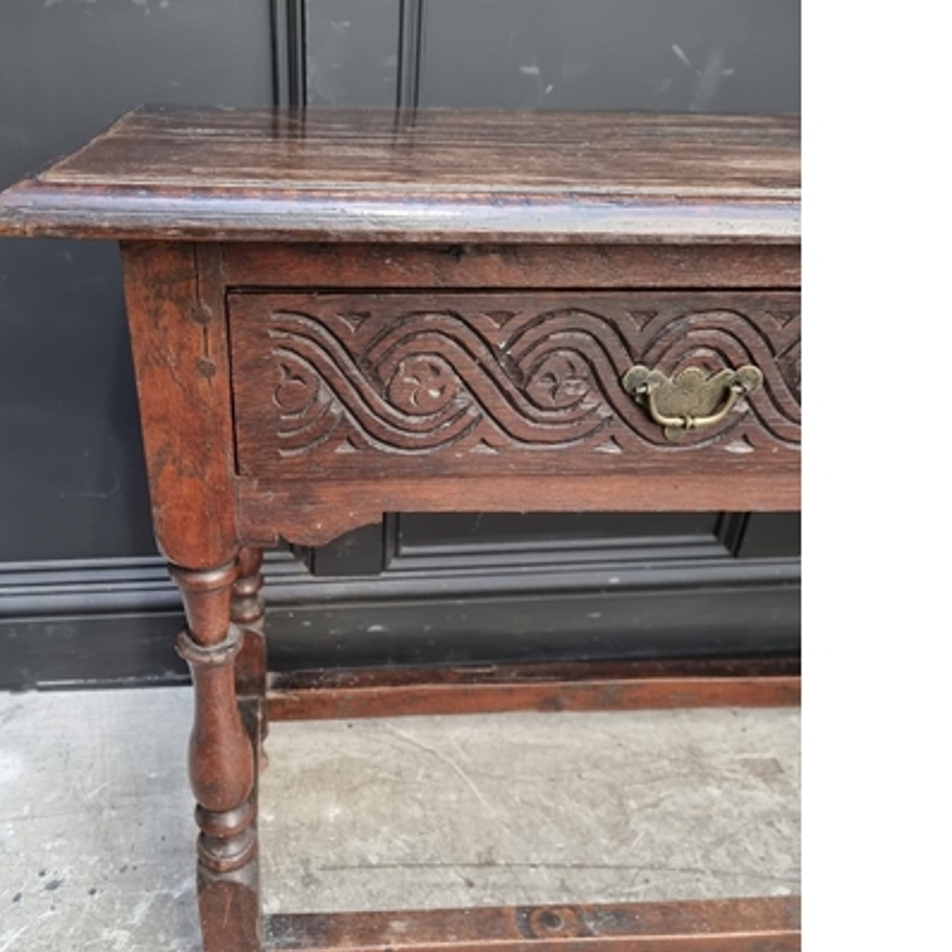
| farther item, the carved drawer front vs the turned table leg near (221, 792) | the turned table leg |
| the brass drawer handle long side | 0.104 metres |
